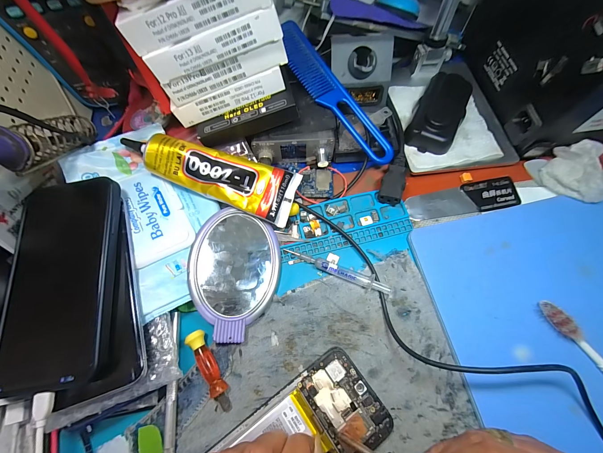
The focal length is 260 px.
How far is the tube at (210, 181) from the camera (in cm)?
25.0
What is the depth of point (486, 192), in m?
0.272
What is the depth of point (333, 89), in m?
0.275
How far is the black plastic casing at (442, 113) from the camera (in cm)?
28.8
